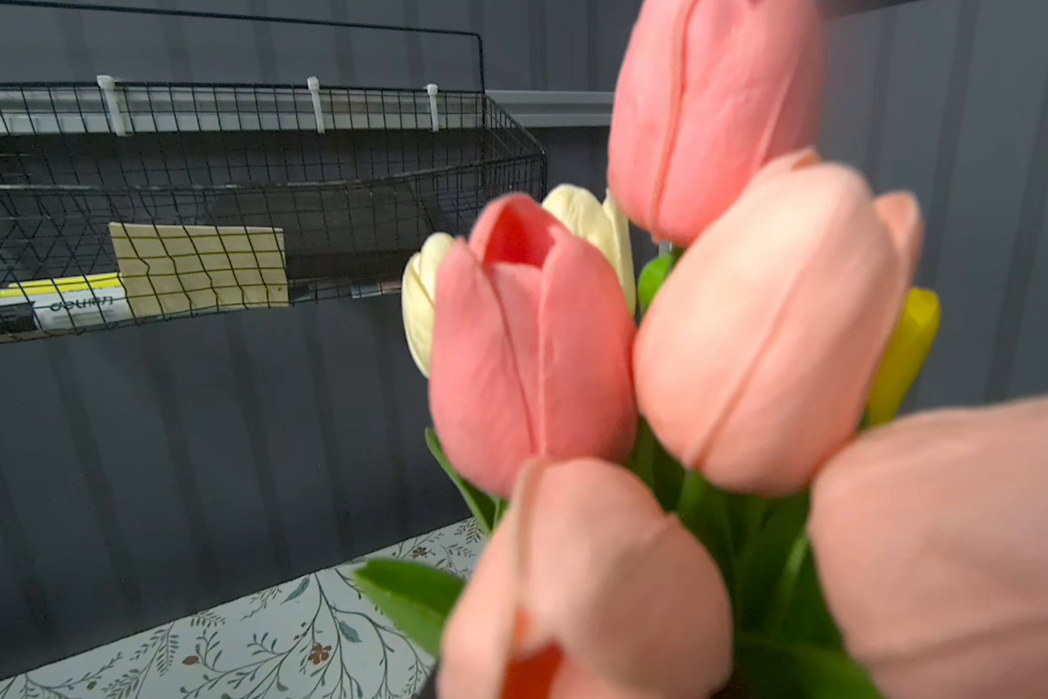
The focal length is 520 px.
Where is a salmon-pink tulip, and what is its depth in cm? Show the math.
Pixel: (530, 379)
Edge pixels: (433, 345), (631, 344)
Apparent span = √((631 - 433)² + (345 - 344)²) = 198 px
Actual span ≈ 2.9 cm
Distance = focal length · actual span / apparent span = 520 · 2.9 / 198 = 7.6 cm
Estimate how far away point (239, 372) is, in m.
0.446
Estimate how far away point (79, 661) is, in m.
0.381
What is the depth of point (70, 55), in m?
0.357
